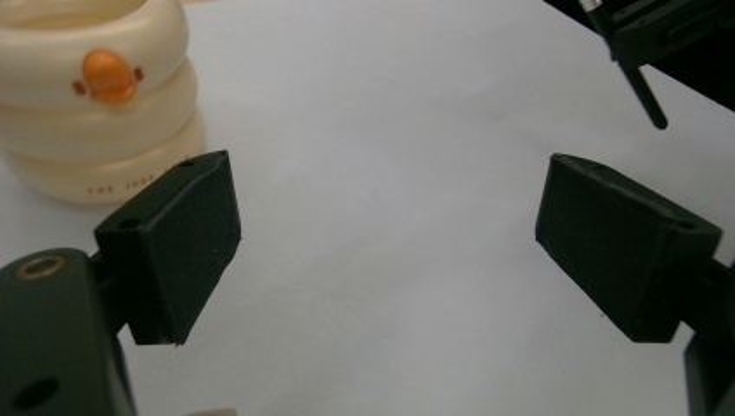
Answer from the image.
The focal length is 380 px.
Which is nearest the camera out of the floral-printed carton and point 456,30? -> Not in view.
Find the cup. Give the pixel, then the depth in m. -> 94,104, 0.156 metres
